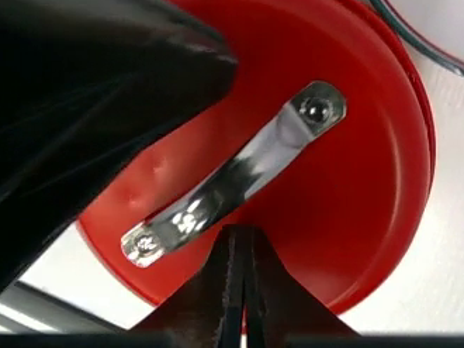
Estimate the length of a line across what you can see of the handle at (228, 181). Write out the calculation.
Real span: about 7.3 cm
Endpoints: (132, 261), (339, 92)
Apparent span = sqrt((339 - 132)^2 + (261 - 92)^2) = 267 px
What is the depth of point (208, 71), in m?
0.118
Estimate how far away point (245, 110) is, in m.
0.143
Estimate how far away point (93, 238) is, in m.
0.165
